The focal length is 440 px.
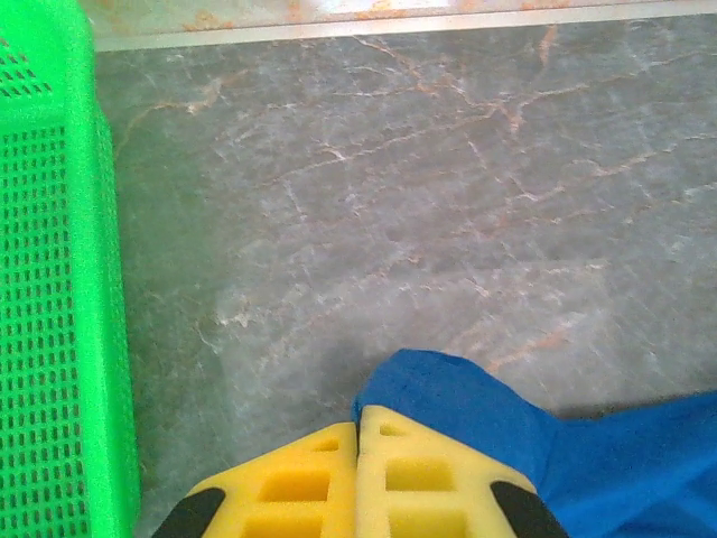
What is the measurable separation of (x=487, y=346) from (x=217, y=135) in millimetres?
247

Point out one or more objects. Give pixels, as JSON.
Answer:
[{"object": "blue cloth", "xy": [471, 420]}]

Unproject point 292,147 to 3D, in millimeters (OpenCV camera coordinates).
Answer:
(-44, -91, 326)

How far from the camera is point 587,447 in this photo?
28.0 centimetres

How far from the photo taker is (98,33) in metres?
0.340

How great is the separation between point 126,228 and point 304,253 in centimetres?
12.8

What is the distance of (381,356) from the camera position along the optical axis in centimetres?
29.8

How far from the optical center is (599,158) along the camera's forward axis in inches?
13.01

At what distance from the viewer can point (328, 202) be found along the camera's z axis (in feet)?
1.044

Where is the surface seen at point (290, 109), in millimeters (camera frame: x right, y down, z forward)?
(-47, -121, 332)

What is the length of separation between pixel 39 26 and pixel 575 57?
372 millimetres

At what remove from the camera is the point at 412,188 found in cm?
32.2

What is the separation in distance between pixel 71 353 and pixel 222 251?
0.386ft

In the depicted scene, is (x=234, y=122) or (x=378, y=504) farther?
(x=234, y=122)

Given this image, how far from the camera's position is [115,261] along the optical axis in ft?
0.915

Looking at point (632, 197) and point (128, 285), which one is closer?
point (128, 285)

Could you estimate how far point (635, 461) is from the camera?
0.270 m

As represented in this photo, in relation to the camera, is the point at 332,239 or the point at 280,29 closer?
the point at 332,239
